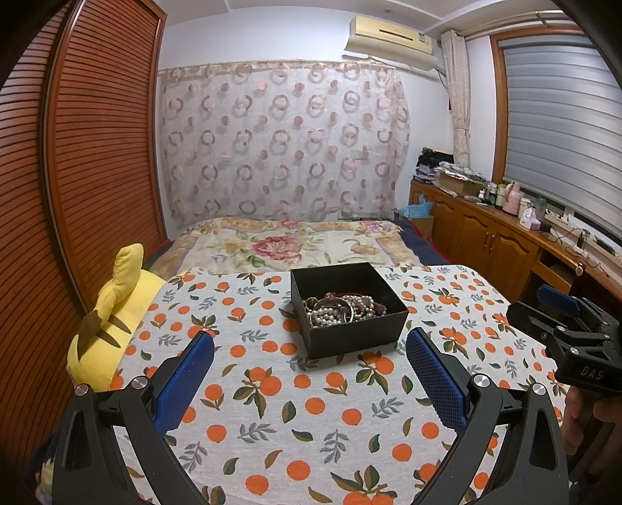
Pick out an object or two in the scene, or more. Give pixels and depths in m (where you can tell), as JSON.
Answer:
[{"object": "floral bed", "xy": [284, 245], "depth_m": 1.240}, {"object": "black open box", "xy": [352, 334], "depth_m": 0.269}, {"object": "wooden wardrobe", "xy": [78, 175]}, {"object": "orange-print cloth", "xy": [272, 408], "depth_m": 0.217}, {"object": "yellow plush toy", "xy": [113, 315], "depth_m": 0.412}]

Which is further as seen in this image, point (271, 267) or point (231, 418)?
point (271, 267)

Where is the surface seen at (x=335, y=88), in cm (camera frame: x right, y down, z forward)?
(21.6, -155.2, 169.0)

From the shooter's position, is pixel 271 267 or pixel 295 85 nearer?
pixel 271 267

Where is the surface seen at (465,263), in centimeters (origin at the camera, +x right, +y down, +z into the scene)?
(114.0, -0.4, 150.2)

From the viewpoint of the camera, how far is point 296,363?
0.27 metres

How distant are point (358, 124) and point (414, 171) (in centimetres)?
76.2

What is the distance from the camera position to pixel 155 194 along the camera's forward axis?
3.432 ft

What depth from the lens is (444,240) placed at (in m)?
1.74

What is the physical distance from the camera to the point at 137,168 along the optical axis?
0.83 metres

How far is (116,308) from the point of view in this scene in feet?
1.41

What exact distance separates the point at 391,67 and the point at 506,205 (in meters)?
1.61

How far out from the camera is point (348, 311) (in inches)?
12.53

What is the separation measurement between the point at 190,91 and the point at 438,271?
89.68 inches

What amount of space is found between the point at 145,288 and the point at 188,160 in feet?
5.77

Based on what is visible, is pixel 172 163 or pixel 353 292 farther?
pixel 172 163

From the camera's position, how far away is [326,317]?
322 mm

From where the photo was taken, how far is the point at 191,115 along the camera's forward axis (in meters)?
1.61
